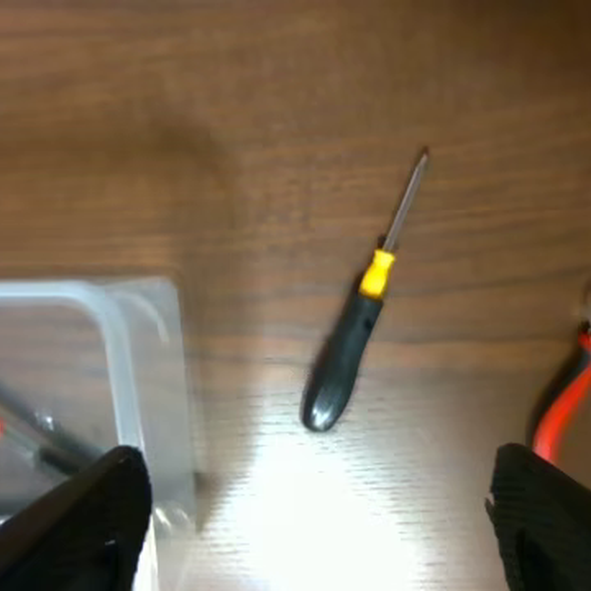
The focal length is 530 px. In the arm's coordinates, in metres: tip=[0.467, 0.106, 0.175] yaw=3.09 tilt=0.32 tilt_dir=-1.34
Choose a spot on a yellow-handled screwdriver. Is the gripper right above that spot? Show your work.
Yellow-handled screwdriver: pixel (335, 371)
Where the gripper would land: (343, 320)
Gap right in the picture ≈ -0.003 m
Gap up in the picture ≈ -0.025 m
Picture right, in the arm's axes = (cos(yaw), sin(yaw)) = (cos(3.09), sin(3.09)) = (-0.999, 0.052)
Picture up, in the arm's axes = (-sin(yaw), cos(yaw)) = (-0.052, -0.999)
Move = gap right × picture right + gap up × picture up = -0.003 × (-0.999, 0.052) + (-0.025) × (-0.052, -0.999) = (0.004, 0.025) m
New position = tip + move = (0.467, 0.106) + (0.004, 0.025) = (0.471, 0.131) m
Length of the move = √(0.004² + 0.025²) = 0.025 m
Lined up (within 0.02 m)? 0.025 ≥ 0.02, so no
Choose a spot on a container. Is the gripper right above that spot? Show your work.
Container: pixel (64, 347)
Where the gripper would land: (343, 320)
Gap right in the picture ≈ -0.156 m
Gap up in the picture ≈ -0.022 m
Picture right, in the arm's axes = (cos(yaw), sin(yaw)) = (cos(3.09), sin(3.09)) = (-0.999, 0.052)
Picture up, in the arm's axes = (-sin(yaw), cos(yaw)) = (-0.052, -0.999)
Move = gap right × picture right + gap up × picture up = -0.156 × (-0.999, 0.052) + (-0.022) × (-0.052, -0.999) = (0.157, 0.014) m
New position = tip + move = (0.467, 0.106) + (0.157, 0.014) = (0.624, 0.120) m
Length of the move = √(0.157² + 0.014²) = 0.158 m
Lined up (within 0.02 m)? 0.158 ≥ 0.02, so no
